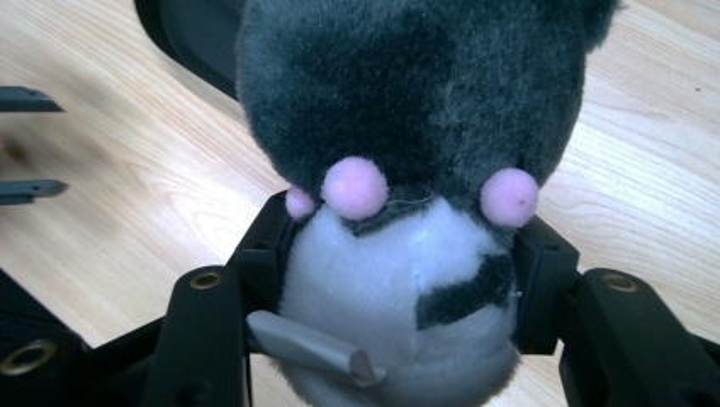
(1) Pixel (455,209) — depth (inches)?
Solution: Approx. 2.9 inches.
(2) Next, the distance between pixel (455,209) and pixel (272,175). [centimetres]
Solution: Approx. 21.7 centimetres.
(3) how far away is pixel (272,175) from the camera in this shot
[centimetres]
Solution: Approx. 27.2 centimetres.
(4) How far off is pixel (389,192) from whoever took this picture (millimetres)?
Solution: Approx. 72 millimetres.
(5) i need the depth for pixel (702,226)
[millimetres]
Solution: Approx. 220 millimetres.
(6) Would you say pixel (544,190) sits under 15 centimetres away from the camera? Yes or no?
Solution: No.
